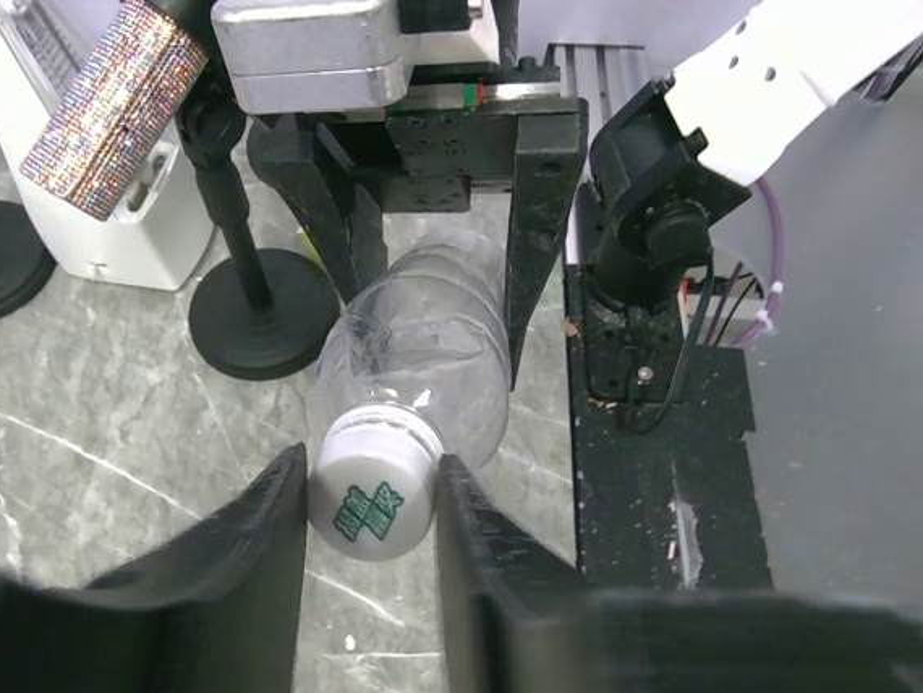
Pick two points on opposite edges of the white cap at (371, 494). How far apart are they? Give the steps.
Actual size: about 3.6 cm
Edge pixels: (362, 559), (385, 406)
Size in pixels = sqrt((385 - 362)^2 + (559 - 406)^2) = 155 px
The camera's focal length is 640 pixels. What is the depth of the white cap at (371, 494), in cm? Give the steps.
Distance = focal length * actual size / size in pixels = 640 * 3.6 / 155 = 14.9 cm
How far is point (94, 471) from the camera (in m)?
0.415
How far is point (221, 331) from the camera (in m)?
0.449
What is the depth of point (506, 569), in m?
0.081
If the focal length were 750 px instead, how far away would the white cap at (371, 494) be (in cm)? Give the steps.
Distance = focal length * actual size / size in pixels = 750 * 3.6 / 155 = 17.4 cm
